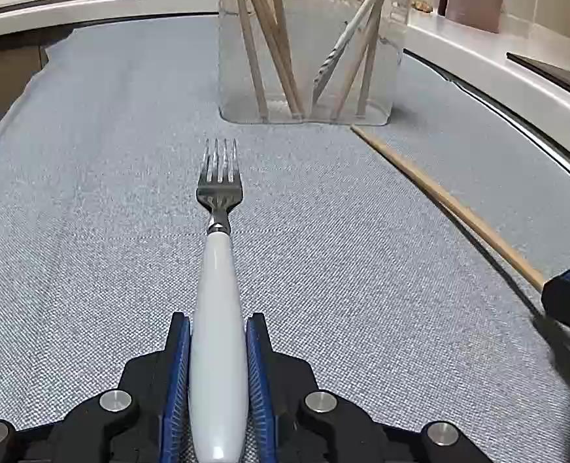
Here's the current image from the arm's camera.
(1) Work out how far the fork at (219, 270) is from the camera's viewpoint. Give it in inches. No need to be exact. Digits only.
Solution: 6
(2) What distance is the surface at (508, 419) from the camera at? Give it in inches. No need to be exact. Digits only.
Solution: 5
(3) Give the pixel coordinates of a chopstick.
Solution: (442, 198)
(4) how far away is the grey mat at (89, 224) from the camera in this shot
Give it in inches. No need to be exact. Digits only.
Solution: 7
